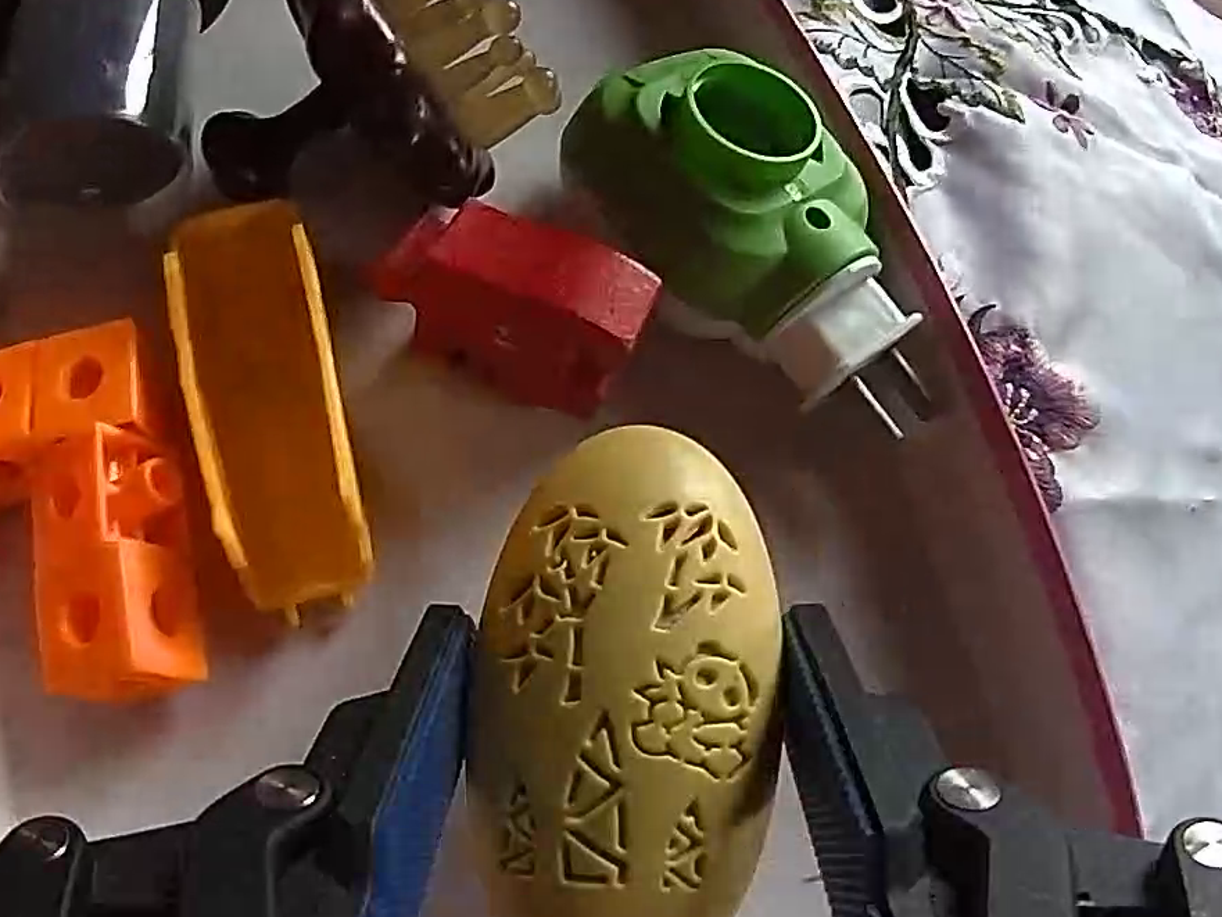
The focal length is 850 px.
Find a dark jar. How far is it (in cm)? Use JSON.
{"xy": [107, 56], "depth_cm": 12.9}
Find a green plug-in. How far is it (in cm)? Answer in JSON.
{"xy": [741, 181], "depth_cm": 14.8}
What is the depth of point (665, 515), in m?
0.107
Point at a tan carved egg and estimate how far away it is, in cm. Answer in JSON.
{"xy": [620, 680], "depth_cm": 9.6}
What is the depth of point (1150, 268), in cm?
24.3
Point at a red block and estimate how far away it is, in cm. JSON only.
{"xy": [523, 305], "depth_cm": 14.0}
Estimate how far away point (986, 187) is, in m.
0.238
